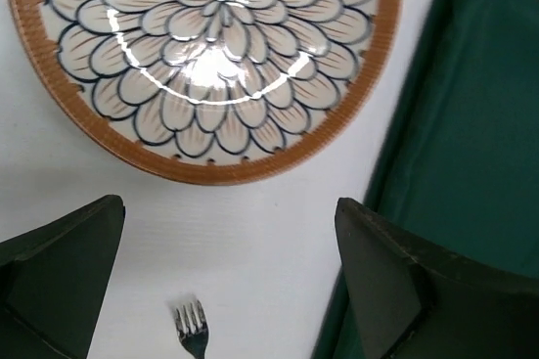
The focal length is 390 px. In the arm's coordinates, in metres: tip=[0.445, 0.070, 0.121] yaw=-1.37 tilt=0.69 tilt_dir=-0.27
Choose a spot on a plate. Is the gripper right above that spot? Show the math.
Plate: pixel (212, 51)
Spot straight below the gripper: (183, 155)
Gap right in the image ≈ 0.024 m
Gap up in the image ≈ 0.057 m
Image right, in the arm's axes = (cos(yaw), sin(yaw)) = (cos(-1.37), sin(-1.37)) = (0.199, -0.980)
Image up, in the arm's axes = (-sin(yaw), cos(yaw)) = (0.980, 0.199)
Move = gap right × image right + gap up × image up = 0.024 × (0.199, -0.980) + 0.057 × (0.980, 0.199) = (0.061, -0.012) m
Target = tip + move = (0.445, 0.070) + (0.061, -0.012) = (0.506, 0.058) m
Length of the move = √(0.061² + (-0.012)²) = 0.062 m
Lined up (within 0.02 m)? 0.062 ≥ 0.02, so no
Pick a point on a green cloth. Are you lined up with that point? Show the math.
Green cloth: pixel (467, 177)
Spot straight below the gripper: (183, 155)
Gap right in the image ≈ 0.252 m
Gap up in the image ≈ -0.048 m
Image right, in the arm's axes = (cos(yaw), sin(yaw)) = (cos(-1.37), sin(-1.37)) = (0.199, -0.980)
Image up, in the arm's axes = (-sin(yaw), cos(yaw)) = (0.980, 0.199)
Move = gap right × image right + gap up × image up = 0.252 × (0.199, -0.980) + (-0.048) × (0.980, 0.199) = (0.003, -0.257) m
Target = tip + move = (0.445, 0.070) + (0.003, -0.257) = (0.448, -0.187) m
Length of the move = √(0.003² + (-0.257)²) = 0.257 m
Lined up (within 0.02 m)? 0.257 ≥ 0.02, so no
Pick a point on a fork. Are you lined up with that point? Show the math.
Fork: pixel (193, 330)
Spot straight below the gripper: (183, 155)
Gap right in the image ≈ 0.008 m
Gap up in the image ≈ -0.148 m
Image right, in the arm's axes = (cos(yaw), sin(yaw)) = (cos(-1.37), sin(-1.37)) = (0.199, -0.980)
Image up, in the arm's axes = (-sin(yaw), cos(yaw)) = (0.980, 0.199)
Move = gap right × image right + gap up × image up = 0.008 × (0.199, -0.980) + (-0.148) × (0.980, 0.199) = (-0.143, -0.037) m
Target = tip + move = (0.445, 0.070) + (-0.143, -0.037) = (0.302, 0.033) m
Length of the move = √((-0.143)² + (-0.037)²) = 0.148 m
Lined up (within 0.02 m)? 0.148 ≥ 0.02, so no
